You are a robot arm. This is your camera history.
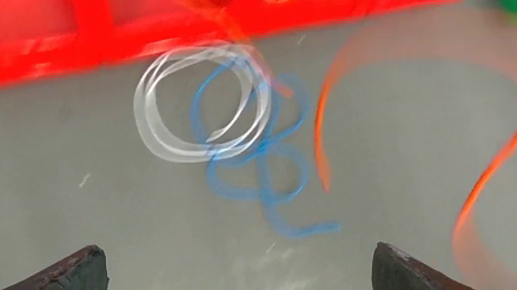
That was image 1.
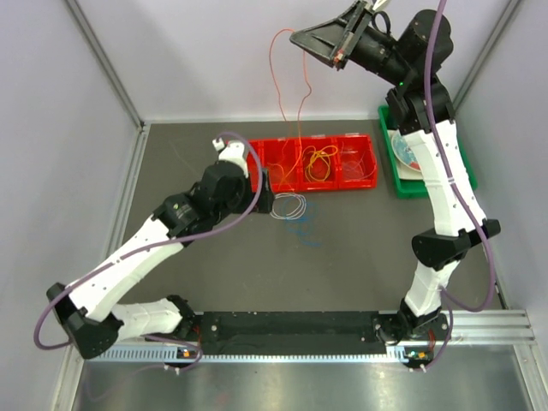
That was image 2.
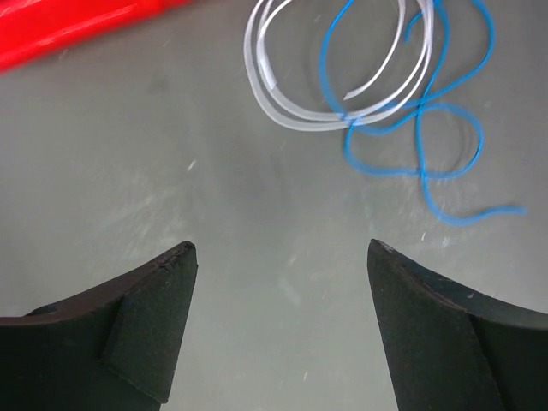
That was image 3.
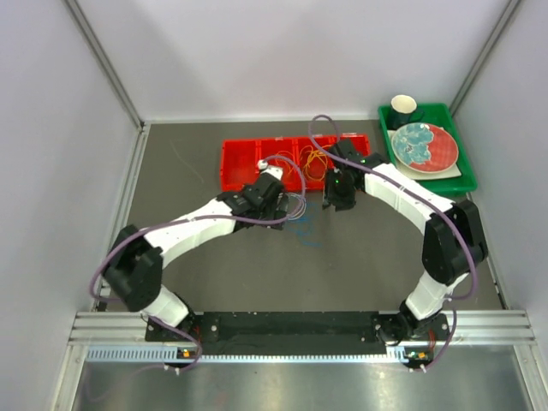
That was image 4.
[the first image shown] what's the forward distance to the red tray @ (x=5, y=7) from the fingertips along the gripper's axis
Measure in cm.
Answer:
26.8
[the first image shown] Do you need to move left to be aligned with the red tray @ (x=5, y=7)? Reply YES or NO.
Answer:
YES
